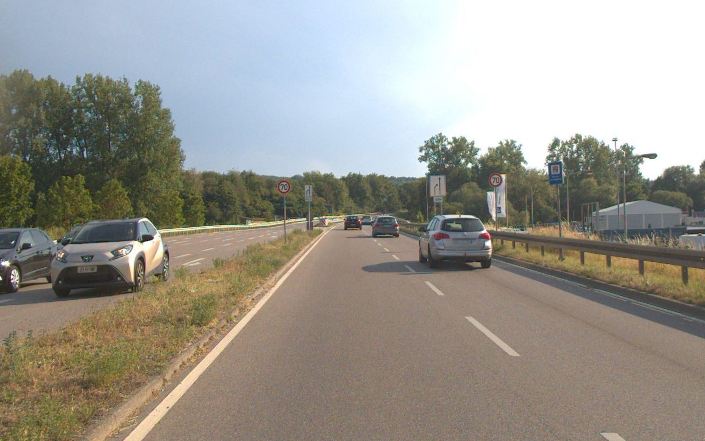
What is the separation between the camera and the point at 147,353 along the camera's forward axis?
732 centimetres

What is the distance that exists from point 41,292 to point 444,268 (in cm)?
1065

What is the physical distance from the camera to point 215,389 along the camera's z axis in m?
6.72

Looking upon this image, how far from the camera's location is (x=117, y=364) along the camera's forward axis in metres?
6.25

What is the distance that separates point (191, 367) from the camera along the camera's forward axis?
770 cm

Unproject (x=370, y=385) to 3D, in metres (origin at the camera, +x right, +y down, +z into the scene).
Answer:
(0.17, 1.44, 6.89)

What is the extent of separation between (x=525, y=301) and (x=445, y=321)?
117 inches

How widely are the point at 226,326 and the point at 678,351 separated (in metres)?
5.65

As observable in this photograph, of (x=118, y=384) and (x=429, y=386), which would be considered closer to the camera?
(x=118, y=384)

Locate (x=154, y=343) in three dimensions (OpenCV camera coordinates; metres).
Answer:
(-2.15, 1.27, 8.24)

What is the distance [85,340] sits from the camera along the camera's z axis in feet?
27.5

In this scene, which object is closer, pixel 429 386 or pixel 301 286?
pixel 429 386

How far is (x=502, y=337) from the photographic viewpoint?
950cm

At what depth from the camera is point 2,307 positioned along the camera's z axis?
14.6 metres

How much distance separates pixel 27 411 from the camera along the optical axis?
17.0ft

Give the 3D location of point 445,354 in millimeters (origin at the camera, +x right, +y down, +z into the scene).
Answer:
(1043, 1428, 8418)

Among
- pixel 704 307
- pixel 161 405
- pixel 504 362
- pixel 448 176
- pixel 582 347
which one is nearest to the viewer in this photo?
pixel 161 405

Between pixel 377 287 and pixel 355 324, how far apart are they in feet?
18.2

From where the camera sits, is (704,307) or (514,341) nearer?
(514,341)

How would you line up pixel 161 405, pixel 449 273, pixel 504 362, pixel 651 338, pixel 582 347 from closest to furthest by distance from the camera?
pixel 161 405
pixel 504 362
pixel 582 347
pixel 651 338
pixel 449 273

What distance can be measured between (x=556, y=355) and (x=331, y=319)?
3854 mm

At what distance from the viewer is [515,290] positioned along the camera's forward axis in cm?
1545

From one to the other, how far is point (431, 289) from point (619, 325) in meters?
5.71
